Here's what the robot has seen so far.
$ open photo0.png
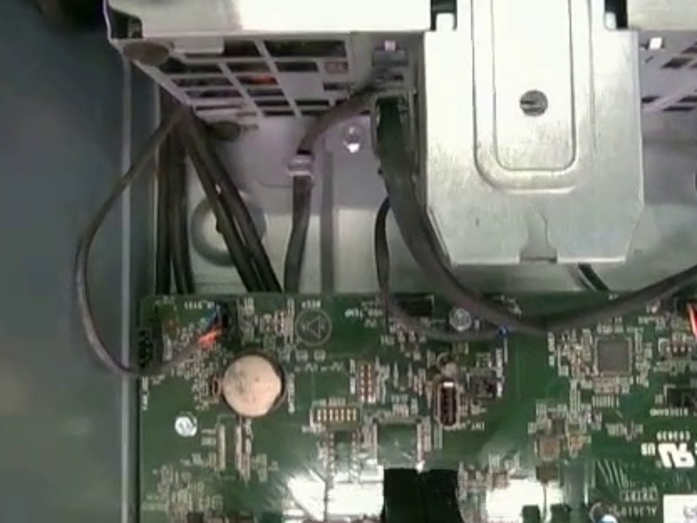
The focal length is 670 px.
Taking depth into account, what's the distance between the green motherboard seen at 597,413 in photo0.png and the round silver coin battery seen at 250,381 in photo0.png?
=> 11.8cm or so.
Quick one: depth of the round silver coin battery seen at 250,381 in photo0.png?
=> That's 22.1cm.
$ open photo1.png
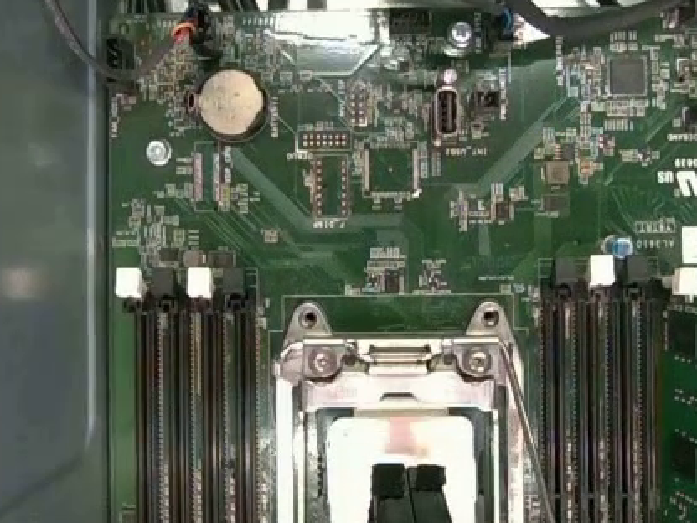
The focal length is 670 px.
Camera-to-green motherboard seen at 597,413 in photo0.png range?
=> Roughly 22.5cm from the viewpoint.
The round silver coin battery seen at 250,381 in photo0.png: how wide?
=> Best guess: 2.1cm.
